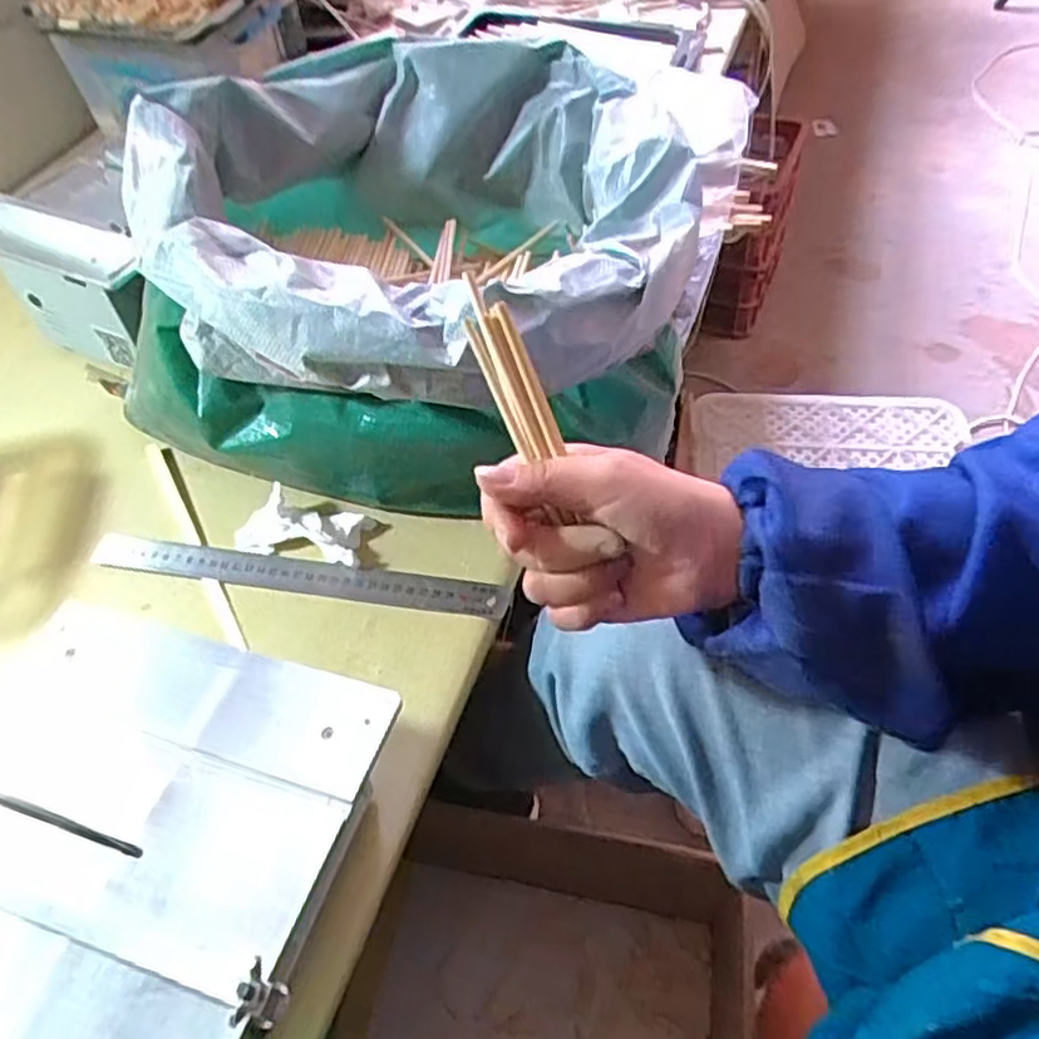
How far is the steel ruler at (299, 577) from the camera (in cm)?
60.1
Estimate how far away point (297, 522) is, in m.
0.597
